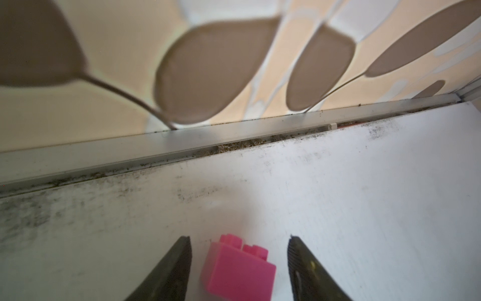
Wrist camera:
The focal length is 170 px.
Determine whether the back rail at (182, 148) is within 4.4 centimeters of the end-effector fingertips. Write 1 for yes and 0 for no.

0

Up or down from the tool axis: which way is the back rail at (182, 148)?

up

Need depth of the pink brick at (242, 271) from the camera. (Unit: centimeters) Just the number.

8.3

